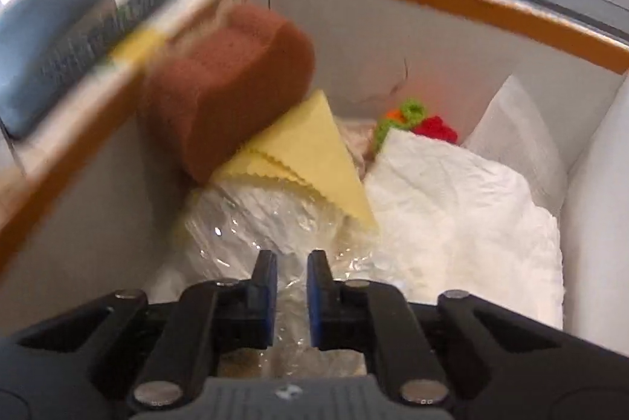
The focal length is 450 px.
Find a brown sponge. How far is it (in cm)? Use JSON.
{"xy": [224, 89], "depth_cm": 16.2}
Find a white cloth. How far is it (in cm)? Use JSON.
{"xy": [462, 223], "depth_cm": 19.6}
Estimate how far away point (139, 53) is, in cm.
36.2
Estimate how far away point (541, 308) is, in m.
0.173
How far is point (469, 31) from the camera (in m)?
0.218
